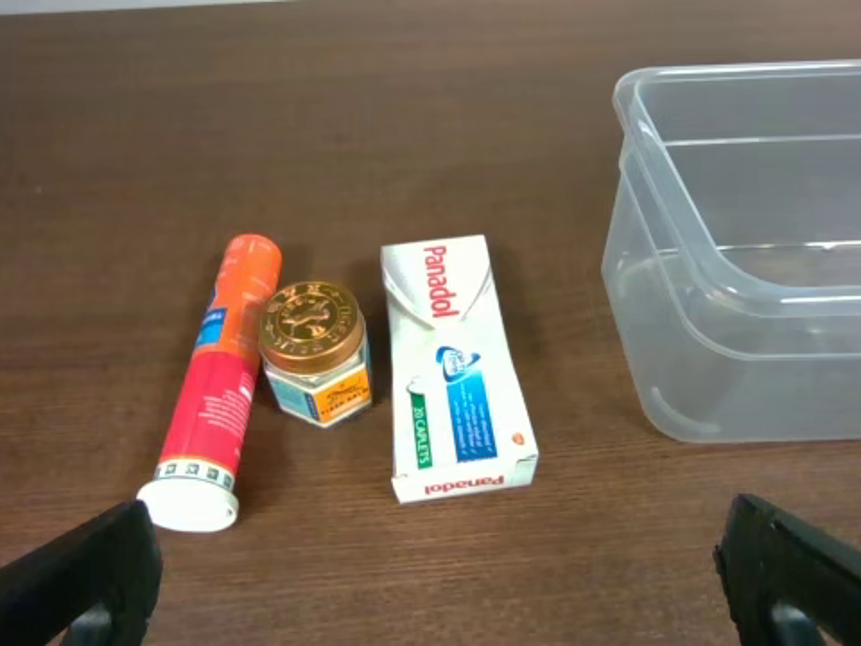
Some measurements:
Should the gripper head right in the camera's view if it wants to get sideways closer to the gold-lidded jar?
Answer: No
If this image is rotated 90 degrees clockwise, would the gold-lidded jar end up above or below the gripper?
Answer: Above
